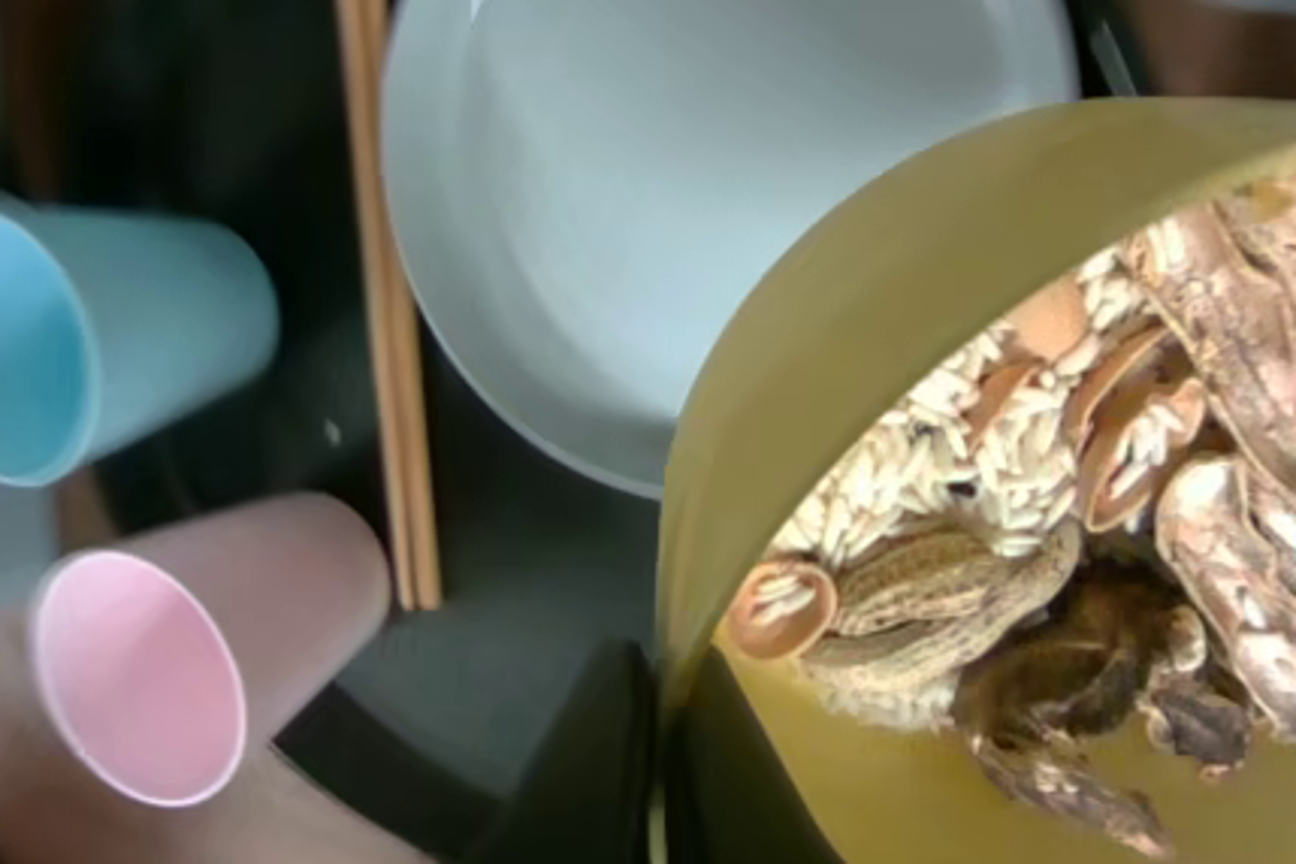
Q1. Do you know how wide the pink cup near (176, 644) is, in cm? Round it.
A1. 7

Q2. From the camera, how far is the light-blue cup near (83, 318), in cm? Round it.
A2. 25

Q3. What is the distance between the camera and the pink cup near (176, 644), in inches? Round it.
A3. 12

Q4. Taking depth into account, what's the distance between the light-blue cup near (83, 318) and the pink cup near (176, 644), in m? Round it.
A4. 0.12

